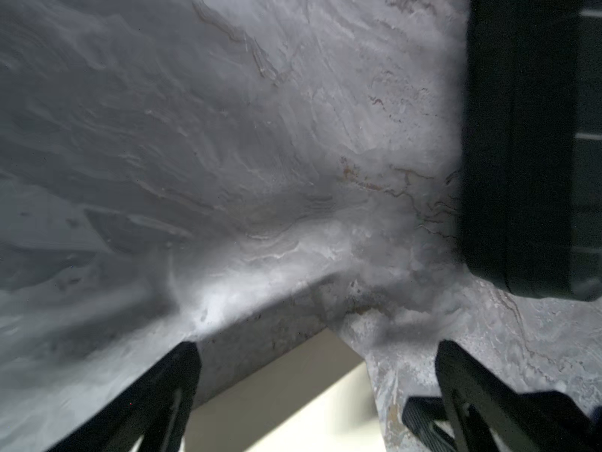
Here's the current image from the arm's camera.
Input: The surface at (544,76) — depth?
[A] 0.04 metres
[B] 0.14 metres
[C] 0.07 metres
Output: [B] 0.14 metres
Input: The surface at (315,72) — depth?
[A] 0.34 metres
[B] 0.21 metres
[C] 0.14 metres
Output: [C] 0.14 metres
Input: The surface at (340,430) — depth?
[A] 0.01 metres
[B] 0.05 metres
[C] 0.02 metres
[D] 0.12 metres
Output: [D] 0.12 metres
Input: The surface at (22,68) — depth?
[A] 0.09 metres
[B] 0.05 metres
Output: [A] 0.09 metres
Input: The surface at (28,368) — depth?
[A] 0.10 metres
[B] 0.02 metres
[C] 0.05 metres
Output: [A] 0.10 metres
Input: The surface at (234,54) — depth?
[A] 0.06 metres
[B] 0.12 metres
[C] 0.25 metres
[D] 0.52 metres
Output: [B] 0.12 metres
